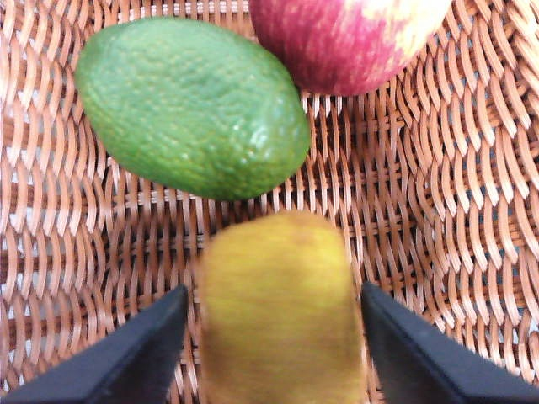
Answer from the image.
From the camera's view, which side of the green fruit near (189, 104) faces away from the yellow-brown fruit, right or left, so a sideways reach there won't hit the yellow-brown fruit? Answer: left
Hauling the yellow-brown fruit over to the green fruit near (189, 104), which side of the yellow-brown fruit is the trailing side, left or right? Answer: right
